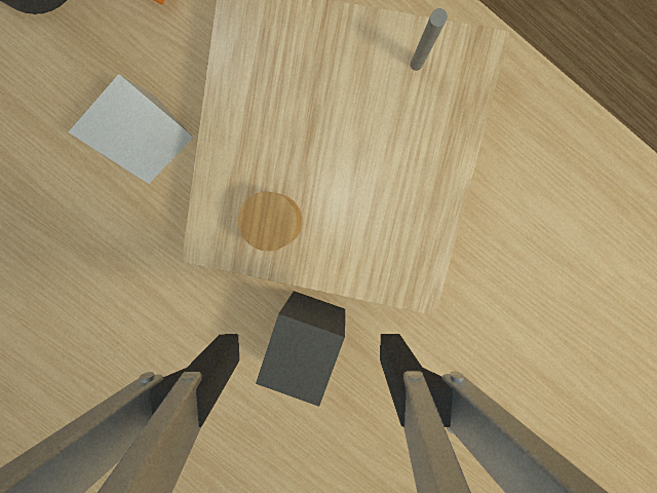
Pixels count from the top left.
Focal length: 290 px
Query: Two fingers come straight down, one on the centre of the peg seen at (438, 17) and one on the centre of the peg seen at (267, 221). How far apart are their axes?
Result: ~15 centimeters.
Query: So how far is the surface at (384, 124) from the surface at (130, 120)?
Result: ~19 centimeters.
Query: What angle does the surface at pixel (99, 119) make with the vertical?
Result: ~49°.
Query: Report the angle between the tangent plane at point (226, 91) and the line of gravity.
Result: ~90°.
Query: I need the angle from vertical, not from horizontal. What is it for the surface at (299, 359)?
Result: ~90°.
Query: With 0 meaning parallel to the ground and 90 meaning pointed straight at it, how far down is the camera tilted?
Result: ~82°.
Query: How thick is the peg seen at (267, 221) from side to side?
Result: ~4 centimeters.
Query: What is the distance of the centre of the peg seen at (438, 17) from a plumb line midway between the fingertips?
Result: ~18 centimeters.
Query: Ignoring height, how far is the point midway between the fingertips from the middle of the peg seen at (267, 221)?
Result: ~7 centimeters.
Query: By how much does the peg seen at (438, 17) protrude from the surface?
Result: ~5 centimeters.
